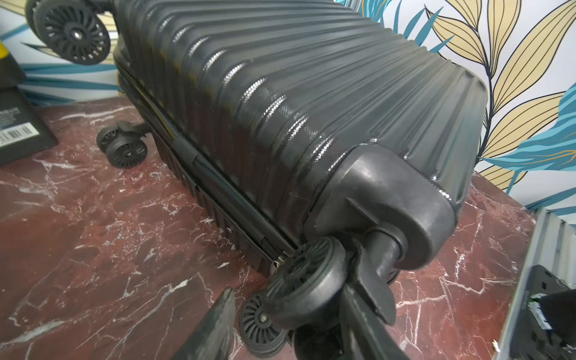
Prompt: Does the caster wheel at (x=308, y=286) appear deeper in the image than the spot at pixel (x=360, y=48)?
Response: no

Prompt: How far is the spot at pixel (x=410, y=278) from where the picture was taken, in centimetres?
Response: roughly 31.6 centimetres

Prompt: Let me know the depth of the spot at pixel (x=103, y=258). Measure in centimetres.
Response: roughly 24.7 centimetres

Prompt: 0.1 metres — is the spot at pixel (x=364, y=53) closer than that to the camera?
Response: no

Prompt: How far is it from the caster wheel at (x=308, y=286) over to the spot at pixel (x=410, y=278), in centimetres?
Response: roughly 31.0 centimetres

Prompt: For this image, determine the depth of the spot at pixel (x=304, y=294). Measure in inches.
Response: roughly 3.5 inches

